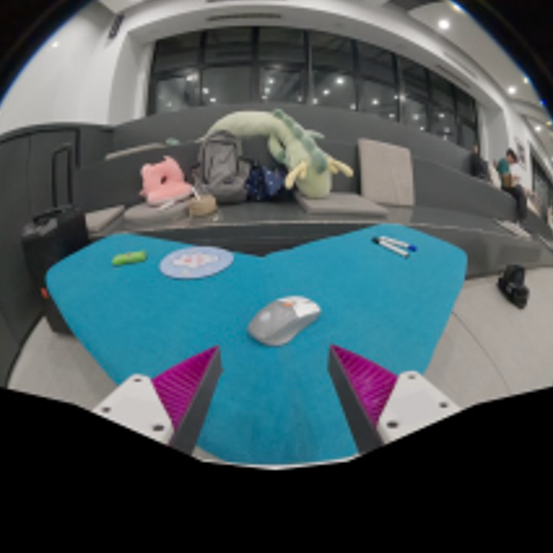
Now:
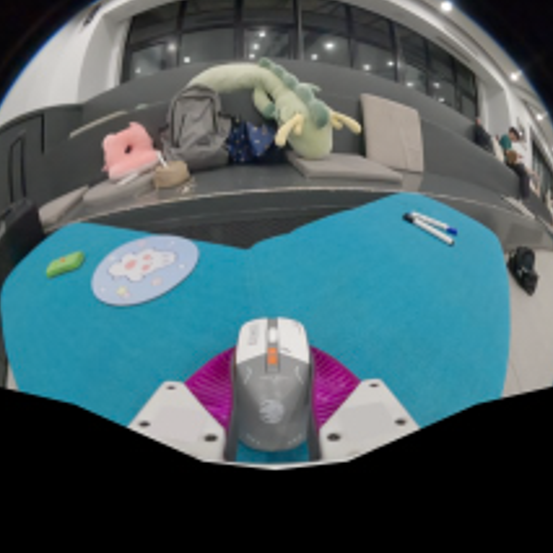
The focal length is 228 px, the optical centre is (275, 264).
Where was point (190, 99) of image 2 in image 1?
[217, 144]
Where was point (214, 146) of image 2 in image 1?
[236, 185]
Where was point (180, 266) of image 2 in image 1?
[222, 262]
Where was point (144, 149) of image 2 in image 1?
[177, 181]
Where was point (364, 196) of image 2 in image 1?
[351, 226]
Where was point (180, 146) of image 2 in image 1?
[209, 183]
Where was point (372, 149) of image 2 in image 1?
[366, 188]
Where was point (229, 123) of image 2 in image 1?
[249, 166]
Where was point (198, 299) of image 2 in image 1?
[235, 277]
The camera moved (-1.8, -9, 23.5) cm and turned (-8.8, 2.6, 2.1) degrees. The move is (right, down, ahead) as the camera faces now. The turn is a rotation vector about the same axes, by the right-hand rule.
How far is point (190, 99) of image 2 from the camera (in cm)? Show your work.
Match in image 1: (217, 144)
Lens distortion: too large to triangulate
Estimated depth: about 79.1 cm
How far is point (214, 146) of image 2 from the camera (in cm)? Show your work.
Match in image 1: (236, 185)
Lens distortion: too large to triangulate
Estimated depth: about 88.1 cm
